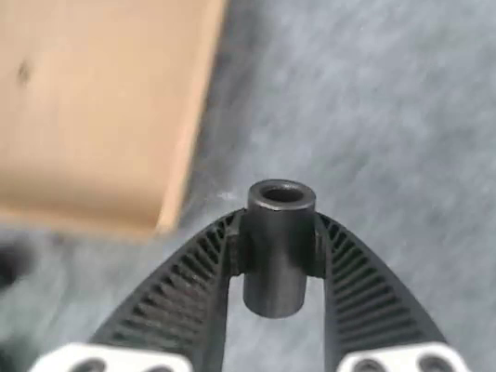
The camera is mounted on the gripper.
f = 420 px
Give me the width of the black sleeve seen at (279,254), please. A rough figure will do. Spell it out. two centimetres
Give an estimate of the overall length of the black sleeve seen at (279,254). A rough figure will do. Spell it out. four centimetres
